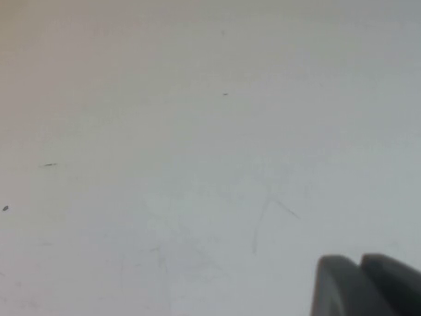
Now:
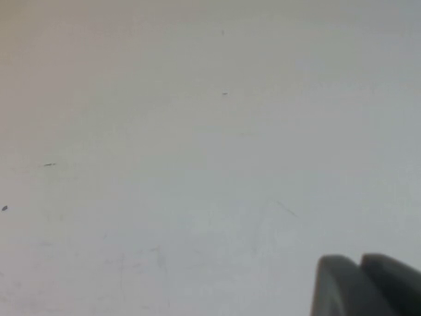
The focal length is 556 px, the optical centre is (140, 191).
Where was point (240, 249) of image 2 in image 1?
[240, 248]
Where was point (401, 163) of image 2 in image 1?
[401, 161]
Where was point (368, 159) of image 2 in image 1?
[368, 158]
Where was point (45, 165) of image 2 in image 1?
[46, 165]
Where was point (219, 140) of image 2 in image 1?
[219, 140]
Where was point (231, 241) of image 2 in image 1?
[230, 240]
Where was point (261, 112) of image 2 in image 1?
[261, 111]
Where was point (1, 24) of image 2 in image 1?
[1, 24]
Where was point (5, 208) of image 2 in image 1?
[5, 208]
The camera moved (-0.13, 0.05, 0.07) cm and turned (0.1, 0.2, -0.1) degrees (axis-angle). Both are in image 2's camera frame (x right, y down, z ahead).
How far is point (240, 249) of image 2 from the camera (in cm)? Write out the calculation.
Same point in image 1: (240, 248)
Lens distortion: small
Without the rotation = (240, 248) rotated by (-0.1, -0.2, 0.1) degrees = (238, 249)
Parallax in x = 238 - 240 = -2 px, too small to triangulate
Depth ≈ 29.9 cm
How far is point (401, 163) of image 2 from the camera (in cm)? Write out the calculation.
Same point in image 1: (401, 161)
Lens distortion: small
Without the rotation = (401, 161) rotated by (-0.1, -0.2, 0.1) degrees = (399, 162)
Parallax in x = 399 - 401 = -2 px, too small to triangulate
Depth ≈ 34.1 cm
